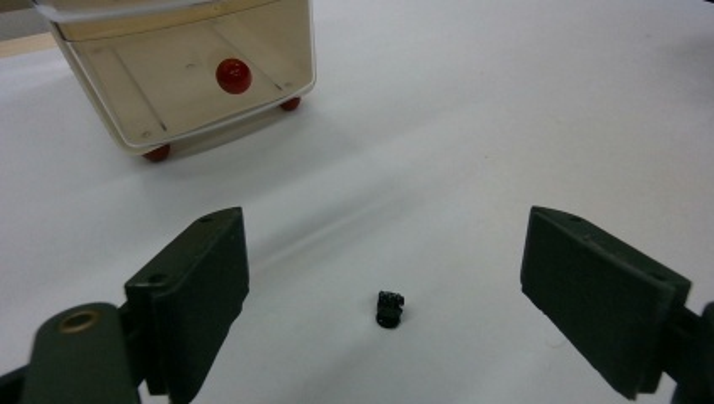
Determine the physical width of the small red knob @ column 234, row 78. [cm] Something like 1.7cm.
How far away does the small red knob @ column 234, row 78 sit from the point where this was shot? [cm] Looks like 18.3cm.
